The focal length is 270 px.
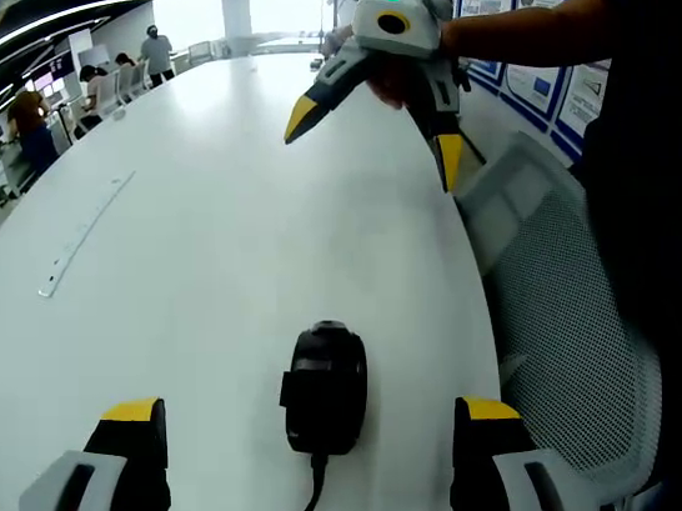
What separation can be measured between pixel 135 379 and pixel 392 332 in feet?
0.842

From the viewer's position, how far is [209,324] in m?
0.225

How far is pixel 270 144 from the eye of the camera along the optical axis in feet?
1.476

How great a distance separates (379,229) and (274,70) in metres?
1.068

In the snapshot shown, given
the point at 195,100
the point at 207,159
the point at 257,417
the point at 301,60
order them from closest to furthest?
the point at 257,417 < the point at 207,159 < the point at 195,100 < the point at 301,60

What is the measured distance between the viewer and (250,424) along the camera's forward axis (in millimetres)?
173

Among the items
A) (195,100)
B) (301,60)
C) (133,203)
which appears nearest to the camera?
(133,203)

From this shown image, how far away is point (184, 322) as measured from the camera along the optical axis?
0.222 meters

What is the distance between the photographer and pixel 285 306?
24.6 cm

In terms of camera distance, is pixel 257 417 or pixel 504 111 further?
pixel 504 111

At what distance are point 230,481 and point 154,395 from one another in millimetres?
104

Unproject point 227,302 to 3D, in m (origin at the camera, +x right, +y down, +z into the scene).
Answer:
(-0.112, 0.046, 0.242)

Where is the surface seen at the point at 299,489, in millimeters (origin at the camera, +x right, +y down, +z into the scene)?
(-29, 179, 143)

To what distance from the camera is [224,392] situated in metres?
0.187

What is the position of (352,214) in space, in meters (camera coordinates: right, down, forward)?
(0.015, -0.053, 0.339)

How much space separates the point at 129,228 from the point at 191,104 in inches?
23.34

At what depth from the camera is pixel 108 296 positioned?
0.224 metres

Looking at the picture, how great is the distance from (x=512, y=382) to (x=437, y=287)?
14.5 cm

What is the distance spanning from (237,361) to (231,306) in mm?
57

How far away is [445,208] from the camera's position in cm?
36.9

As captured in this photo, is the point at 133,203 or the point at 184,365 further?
the point at 133,203

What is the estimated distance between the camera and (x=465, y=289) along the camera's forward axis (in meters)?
0.280

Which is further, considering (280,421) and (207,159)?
(207,159)
